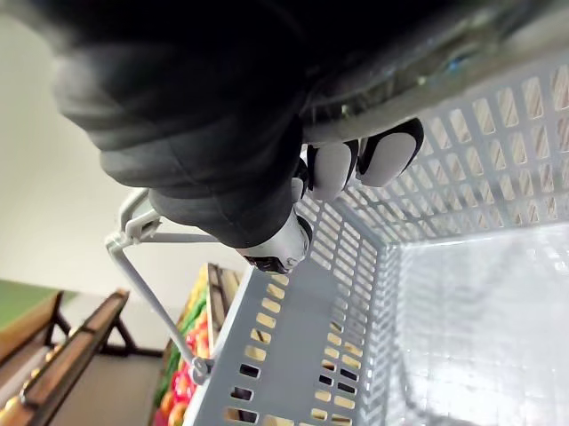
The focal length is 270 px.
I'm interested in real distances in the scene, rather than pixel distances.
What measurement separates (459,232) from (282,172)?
288 millimetres

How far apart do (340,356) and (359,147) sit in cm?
23.4

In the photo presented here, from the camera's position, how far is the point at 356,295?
30.4cm

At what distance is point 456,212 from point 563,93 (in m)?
0.135

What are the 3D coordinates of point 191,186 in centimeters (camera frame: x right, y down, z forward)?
(-2.1, -0.9, 6.5)

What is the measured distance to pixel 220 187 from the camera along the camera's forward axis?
6.6cm

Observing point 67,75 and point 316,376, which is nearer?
point 67,75

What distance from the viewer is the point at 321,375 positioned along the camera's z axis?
9.80 inches

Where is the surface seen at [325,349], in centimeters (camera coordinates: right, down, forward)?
(4.6, 12.2, 25.9)

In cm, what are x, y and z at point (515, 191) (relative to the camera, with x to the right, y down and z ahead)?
(19.9, -2.6, 22.5)

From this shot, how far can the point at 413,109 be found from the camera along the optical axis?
61 mm

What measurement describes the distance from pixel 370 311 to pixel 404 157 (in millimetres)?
250

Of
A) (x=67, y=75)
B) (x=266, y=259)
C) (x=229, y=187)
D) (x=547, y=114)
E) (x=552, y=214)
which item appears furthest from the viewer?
(x=552, y=214)

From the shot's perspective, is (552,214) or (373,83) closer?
(373,83)

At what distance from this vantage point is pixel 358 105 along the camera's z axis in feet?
0.200

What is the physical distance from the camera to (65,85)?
0.044m

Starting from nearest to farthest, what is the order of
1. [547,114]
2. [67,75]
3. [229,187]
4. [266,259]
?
[67,75], [229,187], [266,259], [547,114]

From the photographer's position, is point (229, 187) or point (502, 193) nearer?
point (229, 187)

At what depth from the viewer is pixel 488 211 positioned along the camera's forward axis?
25.3 cm

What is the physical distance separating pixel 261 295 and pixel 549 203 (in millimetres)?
251

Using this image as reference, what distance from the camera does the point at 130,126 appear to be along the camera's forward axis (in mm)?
50

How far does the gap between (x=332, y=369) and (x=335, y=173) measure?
22.3 centimetres

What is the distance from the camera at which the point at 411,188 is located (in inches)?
10.47
